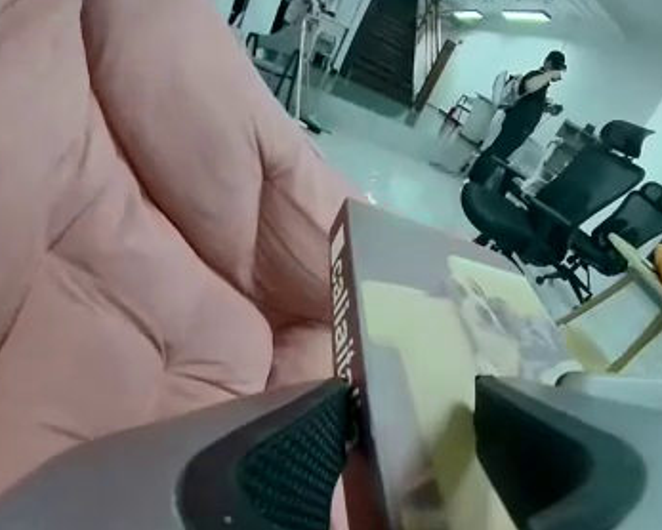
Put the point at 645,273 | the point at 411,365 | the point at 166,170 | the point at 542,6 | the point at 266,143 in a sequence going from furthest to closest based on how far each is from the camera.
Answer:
the point at 542,6 > the point at 645,273 > the point at 266,143 > the point at 166,170 > the point at 411,365

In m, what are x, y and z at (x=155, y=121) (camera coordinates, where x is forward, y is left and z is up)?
(0.237, 0.165, 0.125)

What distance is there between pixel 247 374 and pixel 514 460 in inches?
12.22

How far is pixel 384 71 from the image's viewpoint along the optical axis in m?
3.981

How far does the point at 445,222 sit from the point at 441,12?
199.82 inches

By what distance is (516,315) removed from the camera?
127 mm

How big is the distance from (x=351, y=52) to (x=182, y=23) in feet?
15.202

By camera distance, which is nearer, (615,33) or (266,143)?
(266,143)

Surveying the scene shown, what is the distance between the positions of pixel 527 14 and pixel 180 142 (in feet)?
16.622

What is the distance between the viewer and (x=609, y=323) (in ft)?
5.265

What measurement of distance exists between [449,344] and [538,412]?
0.053 metres

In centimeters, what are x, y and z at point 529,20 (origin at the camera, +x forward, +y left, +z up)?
(288.6, -290.6, 390.6)

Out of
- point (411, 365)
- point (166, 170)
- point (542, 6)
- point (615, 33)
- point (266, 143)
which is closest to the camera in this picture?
point (411, 365)

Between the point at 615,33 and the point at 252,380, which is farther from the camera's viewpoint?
the point at 615,33

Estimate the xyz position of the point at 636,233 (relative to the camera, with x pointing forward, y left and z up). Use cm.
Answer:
(133.6, -215.4, 18.8)

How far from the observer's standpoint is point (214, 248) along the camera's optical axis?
326 millimetres

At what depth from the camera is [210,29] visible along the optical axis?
0.252m

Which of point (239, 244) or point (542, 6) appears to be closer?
point (239, 244)

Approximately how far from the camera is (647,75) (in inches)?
58.21

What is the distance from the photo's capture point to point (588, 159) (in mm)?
1049

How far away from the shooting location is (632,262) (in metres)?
0.543

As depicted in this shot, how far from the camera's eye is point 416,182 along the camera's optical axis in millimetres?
2305

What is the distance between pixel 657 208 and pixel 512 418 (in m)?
2.526
